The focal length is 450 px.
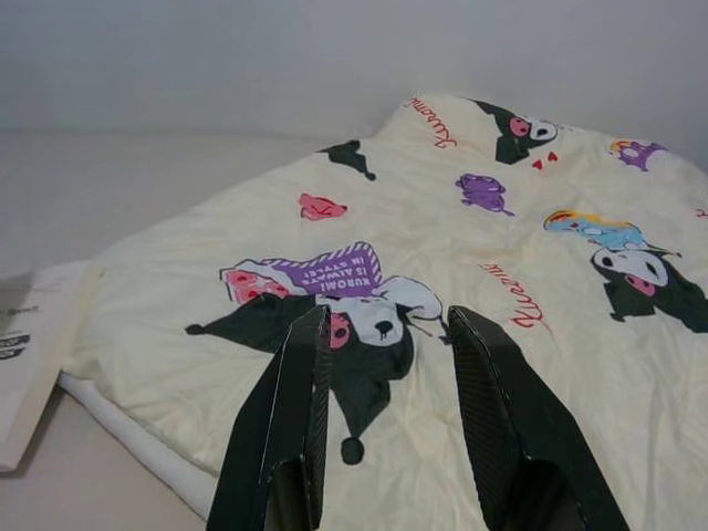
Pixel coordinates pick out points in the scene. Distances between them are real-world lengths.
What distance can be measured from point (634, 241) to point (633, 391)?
0.320 meters

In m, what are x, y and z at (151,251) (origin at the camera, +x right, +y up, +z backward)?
(-0.225, 0.012, -0.503)

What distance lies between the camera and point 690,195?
0.809 m

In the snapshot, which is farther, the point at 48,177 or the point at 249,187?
the point at 48,177

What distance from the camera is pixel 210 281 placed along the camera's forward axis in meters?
0.474

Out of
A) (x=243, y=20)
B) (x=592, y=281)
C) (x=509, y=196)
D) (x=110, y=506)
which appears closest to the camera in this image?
(x=110, y=506)

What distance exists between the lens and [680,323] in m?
0.550

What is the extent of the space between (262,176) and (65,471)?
43.2 centimetres

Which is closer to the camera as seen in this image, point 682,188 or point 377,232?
point 377,232

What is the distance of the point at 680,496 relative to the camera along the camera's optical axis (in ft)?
1.225

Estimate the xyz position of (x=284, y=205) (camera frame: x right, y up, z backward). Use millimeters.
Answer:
(-96, 77, -622)

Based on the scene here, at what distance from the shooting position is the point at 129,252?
49.8cm

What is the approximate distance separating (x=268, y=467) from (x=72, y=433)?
0.417 metres

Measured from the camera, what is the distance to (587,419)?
40.8cm

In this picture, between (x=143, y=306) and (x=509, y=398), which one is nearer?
(x=509, y=398)

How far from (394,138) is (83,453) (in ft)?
2.289

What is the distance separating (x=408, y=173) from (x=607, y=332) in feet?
1.304

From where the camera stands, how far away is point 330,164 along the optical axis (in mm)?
736

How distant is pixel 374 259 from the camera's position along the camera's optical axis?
0.553 meters

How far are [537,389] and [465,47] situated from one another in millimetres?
998

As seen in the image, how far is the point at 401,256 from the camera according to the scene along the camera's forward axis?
56.9 centimetres

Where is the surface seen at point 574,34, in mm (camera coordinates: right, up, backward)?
(445, 462, -929)

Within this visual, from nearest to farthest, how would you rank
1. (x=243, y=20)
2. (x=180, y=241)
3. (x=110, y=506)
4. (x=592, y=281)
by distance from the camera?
(x=110, y=506), (x=180, y=241), (x=592, y=281), (x=243, y=20)
